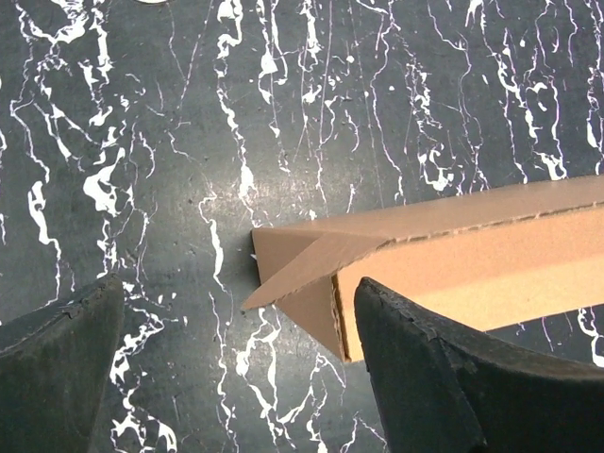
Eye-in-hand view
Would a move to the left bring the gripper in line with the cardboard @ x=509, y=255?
No

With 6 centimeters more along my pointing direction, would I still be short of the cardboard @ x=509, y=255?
No

